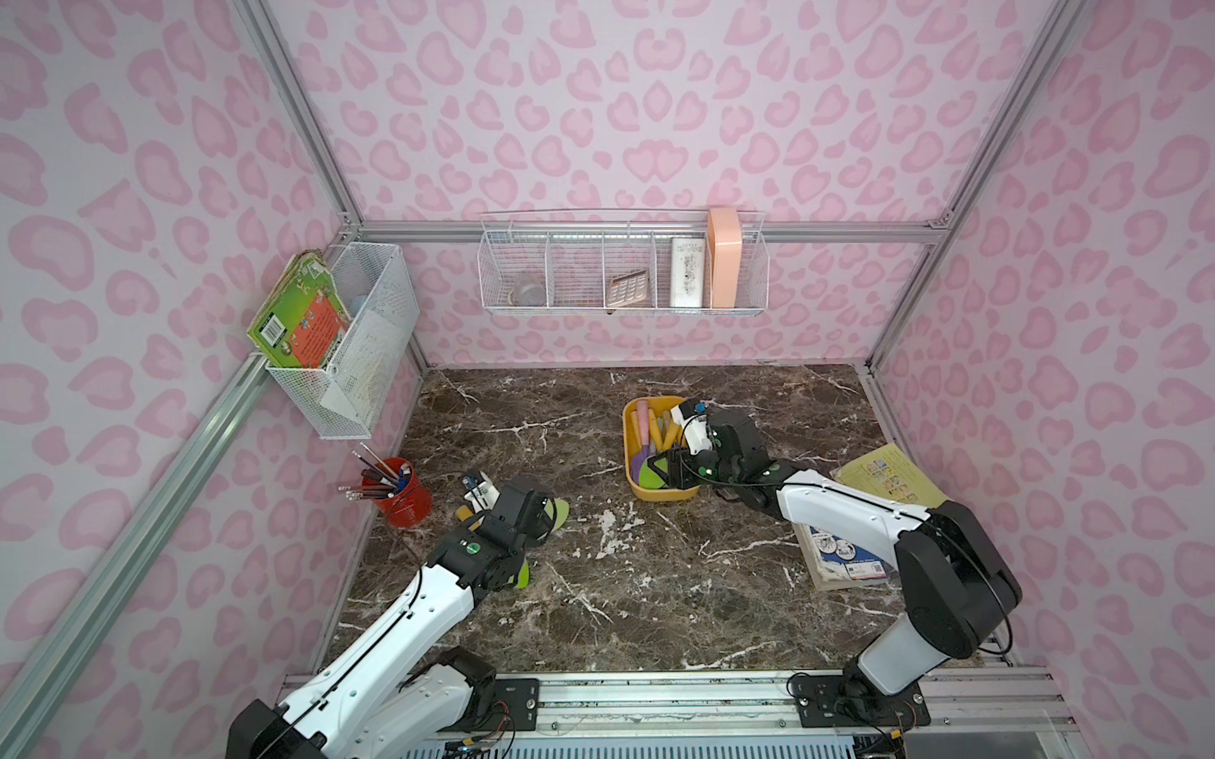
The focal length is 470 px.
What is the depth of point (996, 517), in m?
0.892
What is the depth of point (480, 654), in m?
0.805
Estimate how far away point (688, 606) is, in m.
0.849
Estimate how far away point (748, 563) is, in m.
0.897
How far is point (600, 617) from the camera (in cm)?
83.8
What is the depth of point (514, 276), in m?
1.020
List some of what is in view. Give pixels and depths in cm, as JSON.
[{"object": "small calculator on shelf", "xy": [631, 287], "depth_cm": 96.0}, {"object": "white box on shelf", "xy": [687, 255], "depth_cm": 93.6}, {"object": "pink box on shelf", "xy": [726, 235], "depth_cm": 82.8}, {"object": "red pen cup", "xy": [404, 499], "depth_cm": 89.1}, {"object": "white paper in basket", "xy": [369, 343], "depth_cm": 87.1}]
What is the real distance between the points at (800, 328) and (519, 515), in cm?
89.1
